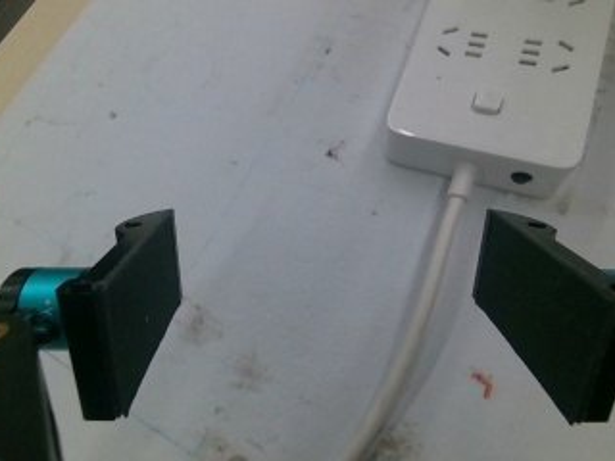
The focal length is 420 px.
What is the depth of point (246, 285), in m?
0.217
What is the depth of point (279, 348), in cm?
20.2
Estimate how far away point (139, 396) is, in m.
0.207
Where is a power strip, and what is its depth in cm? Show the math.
Location: (492, 108)
Opposite edges: (407, 63), (593, 102)
Span in the image = √((593 - 407)² + (102 - 63)²) = 190 px
Real span ≈ 8.5 cm
Depth = focal length · real span / span in the image = 420 · 8.5 / 190 = 18.8 cm
